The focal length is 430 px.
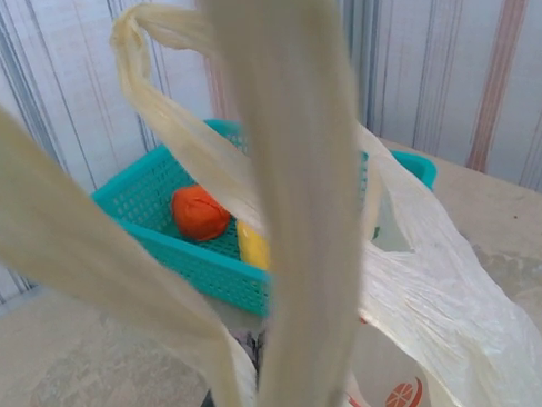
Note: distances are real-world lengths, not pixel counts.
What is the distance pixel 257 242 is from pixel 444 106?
1.464 feet

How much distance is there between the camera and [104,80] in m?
0.530

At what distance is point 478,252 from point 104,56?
517 millimetres

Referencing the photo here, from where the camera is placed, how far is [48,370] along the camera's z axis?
43.5cm

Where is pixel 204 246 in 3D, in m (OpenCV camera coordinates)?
(-0.088, 0.057, 0.573)

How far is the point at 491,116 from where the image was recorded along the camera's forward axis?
2.279ft

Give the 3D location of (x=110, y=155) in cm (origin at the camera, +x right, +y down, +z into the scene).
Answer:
(-21.7, -6.5, 57.4)

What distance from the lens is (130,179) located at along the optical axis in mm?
546

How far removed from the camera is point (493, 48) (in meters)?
0.648

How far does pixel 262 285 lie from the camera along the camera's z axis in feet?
1.310

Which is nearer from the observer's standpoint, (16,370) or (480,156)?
(16,370)

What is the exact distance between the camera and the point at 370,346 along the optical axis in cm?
42.5

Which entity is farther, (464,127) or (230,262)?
(464,127)

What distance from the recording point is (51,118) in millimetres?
503

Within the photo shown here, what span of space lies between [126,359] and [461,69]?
64.0 cm

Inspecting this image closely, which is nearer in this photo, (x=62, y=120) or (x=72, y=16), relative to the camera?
(x=72, y=16)

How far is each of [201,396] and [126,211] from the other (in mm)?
249

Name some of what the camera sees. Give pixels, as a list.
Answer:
- plastic bag (277,216)
